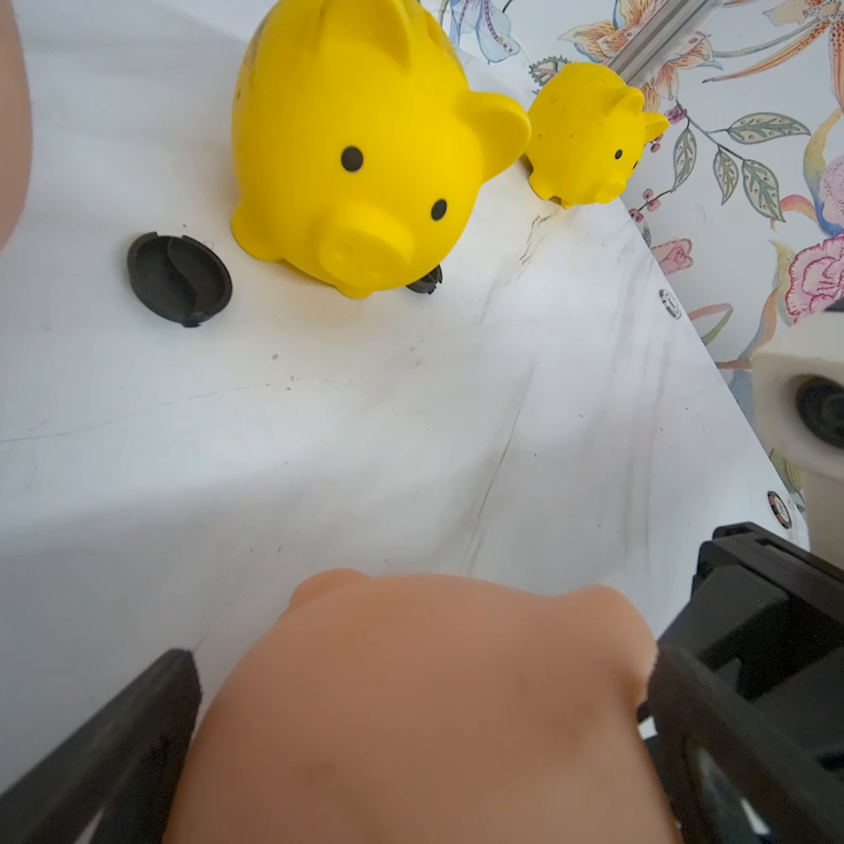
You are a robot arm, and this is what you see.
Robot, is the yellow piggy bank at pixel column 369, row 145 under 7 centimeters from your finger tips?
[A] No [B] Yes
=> A
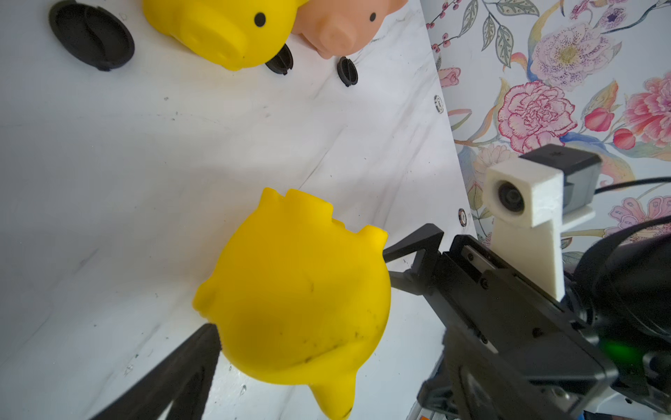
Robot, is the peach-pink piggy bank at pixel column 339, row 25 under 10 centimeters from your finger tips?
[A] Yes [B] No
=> B
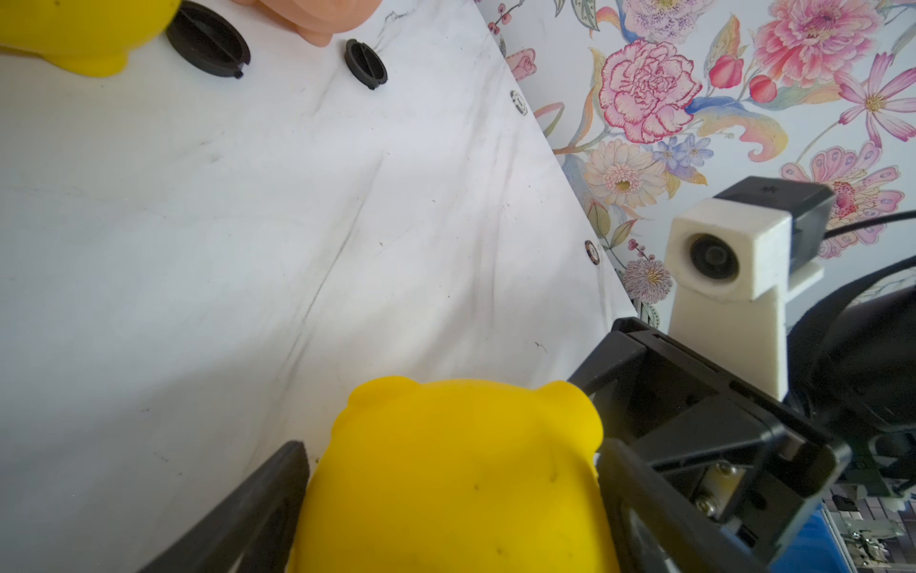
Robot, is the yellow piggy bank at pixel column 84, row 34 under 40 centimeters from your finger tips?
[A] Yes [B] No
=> A
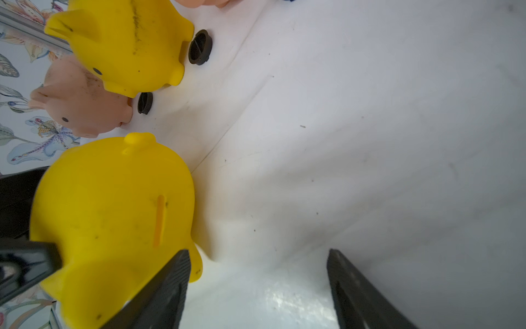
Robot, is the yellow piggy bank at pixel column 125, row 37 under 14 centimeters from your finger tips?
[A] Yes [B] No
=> B
